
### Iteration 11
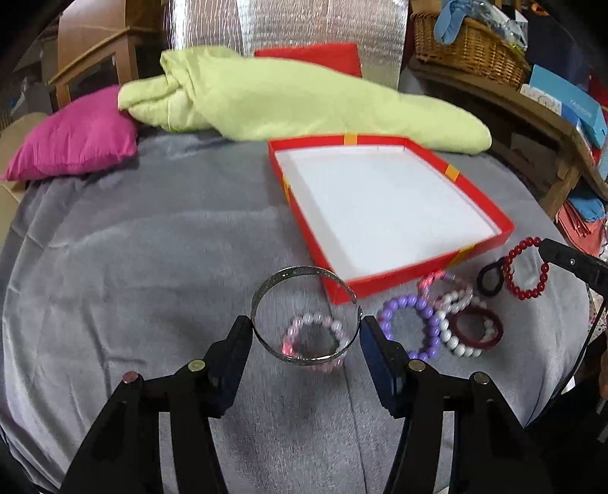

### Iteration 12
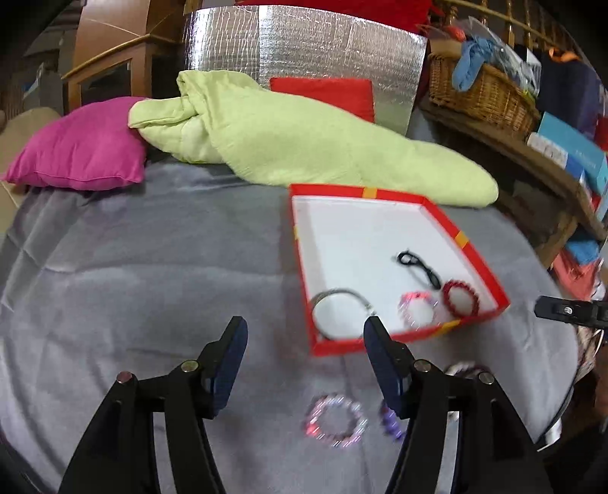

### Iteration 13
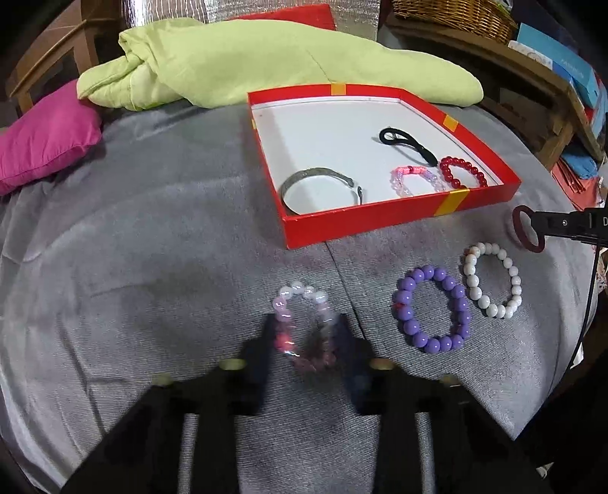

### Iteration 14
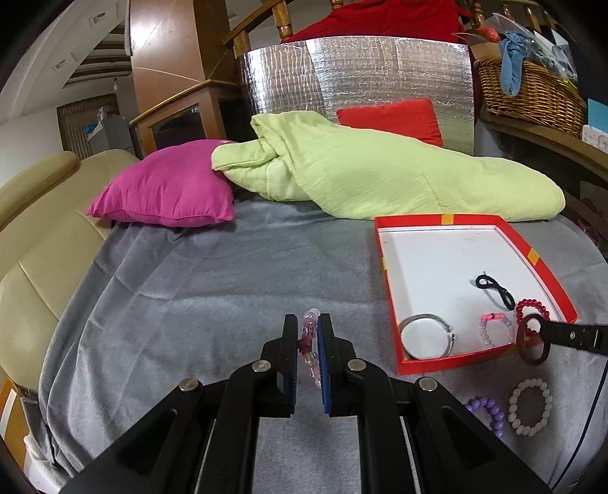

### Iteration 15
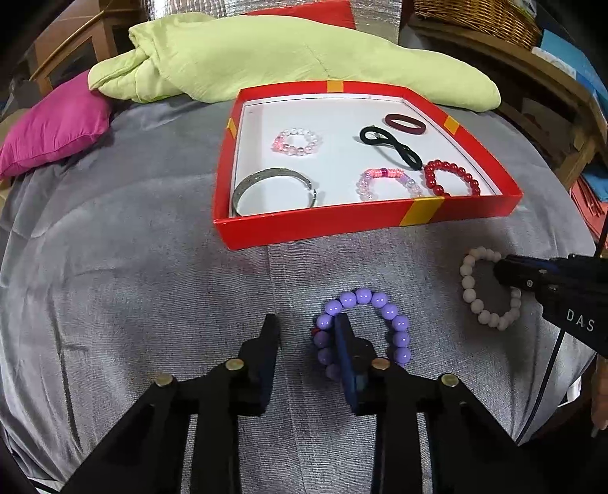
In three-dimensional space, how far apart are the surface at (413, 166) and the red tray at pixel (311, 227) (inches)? The vector from the surface at (413, 166) to the red tray at pixel (311, 227) has a length of 4.7in.
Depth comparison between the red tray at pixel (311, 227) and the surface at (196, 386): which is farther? Depth comparison of the red tray at pixel (311, 227) and the surface at (196, 386): the farther is the red tray at pixel (311, 227).
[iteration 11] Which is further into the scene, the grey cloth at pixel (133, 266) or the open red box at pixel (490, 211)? Between the grey cloth at pixel (133, 266) and the open red box at pixel (490, 211), the object deeper in the scene is the open red box.
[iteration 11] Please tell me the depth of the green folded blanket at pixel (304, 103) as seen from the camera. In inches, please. The distance between the lens and the green folded blanket at pixel (304, 103) is 14.2in.
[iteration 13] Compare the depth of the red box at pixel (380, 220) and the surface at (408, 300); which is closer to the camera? Looking at the red box at pixel (380, 220) and the surface at (408, 300), the camera sits closer to the surface at (408, 300).
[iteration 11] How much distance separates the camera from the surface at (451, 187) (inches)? The surface at (451, 187) sits 11.9in from the camera.
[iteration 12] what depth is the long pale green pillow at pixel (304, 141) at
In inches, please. The distance between the camera and the long pale green pillow at pixel (304, 141) comes out to 14.7in.
